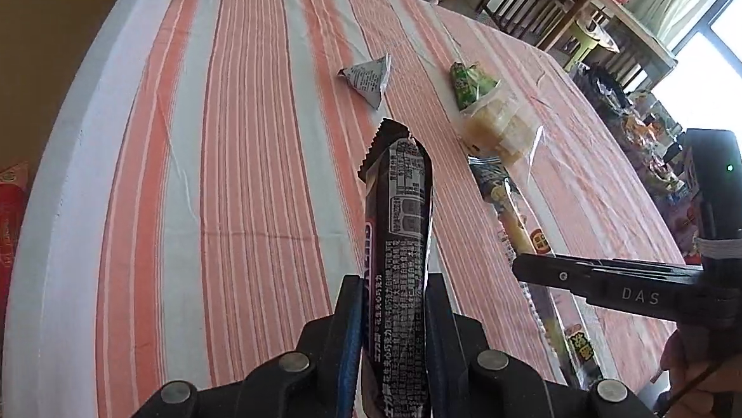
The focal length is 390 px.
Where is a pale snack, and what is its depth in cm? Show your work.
Position in the image: (370, 77)
Opposite edges: (357, 91), (390, 56)
Apparent size = √((390 − 357)² + (91 − 56)²) = 48 px
Physical size ≈ 4.9 cm
Depth = focal length × physical size ÷ apparent size = 390 × 4.9 ÷ 48 = 39.8 cm
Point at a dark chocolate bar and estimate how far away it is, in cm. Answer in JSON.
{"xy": [394, 172], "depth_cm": 12.8}
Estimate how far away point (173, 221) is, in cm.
22.9
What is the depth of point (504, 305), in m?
0.321
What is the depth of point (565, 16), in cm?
185.1
